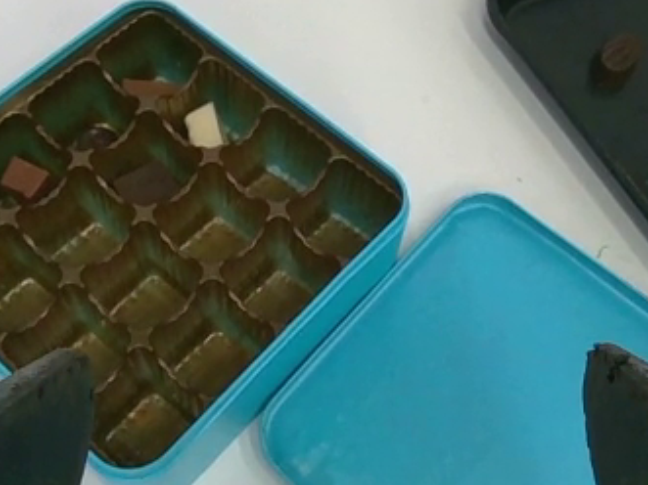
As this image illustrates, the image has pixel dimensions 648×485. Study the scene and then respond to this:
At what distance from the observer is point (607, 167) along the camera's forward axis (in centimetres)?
44.4

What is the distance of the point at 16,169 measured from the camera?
40.3 centimetres

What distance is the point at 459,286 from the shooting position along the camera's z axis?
42.6 cm

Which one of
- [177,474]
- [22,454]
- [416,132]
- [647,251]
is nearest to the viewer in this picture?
[22,454]

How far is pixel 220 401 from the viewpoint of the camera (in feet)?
1.108

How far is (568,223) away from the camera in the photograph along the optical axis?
17.69 inches

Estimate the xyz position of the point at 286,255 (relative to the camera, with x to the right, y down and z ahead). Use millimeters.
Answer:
(-18, 6, 409)

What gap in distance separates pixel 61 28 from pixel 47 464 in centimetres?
41.4

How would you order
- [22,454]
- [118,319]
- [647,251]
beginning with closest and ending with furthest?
[22,454], [118,319], [647,251]

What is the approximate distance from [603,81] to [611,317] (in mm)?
149

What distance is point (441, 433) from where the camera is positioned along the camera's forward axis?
1.279ft

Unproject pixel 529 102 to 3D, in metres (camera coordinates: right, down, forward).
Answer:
(0.119, -0.080, 0.486)

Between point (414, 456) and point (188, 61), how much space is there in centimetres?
22.9

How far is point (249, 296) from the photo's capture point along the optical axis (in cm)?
41.2

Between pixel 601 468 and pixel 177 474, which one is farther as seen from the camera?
pixel 177 474

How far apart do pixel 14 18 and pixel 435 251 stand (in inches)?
10.97

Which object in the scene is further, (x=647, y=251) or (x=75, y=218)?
(x=647, y=251)

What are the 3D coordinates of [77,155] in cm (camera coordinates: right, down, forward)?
(-11.5, -4.1, 39.9)

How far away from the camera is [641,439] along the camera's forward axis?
11.7 centimetres

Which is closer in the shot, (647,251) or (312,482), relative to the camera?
(312,482)

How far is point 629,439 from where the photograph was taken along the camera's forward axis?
4.80 inches

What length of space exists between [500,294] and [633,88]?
16.3cm

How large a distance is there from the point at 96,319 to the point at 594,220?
261 millimetres
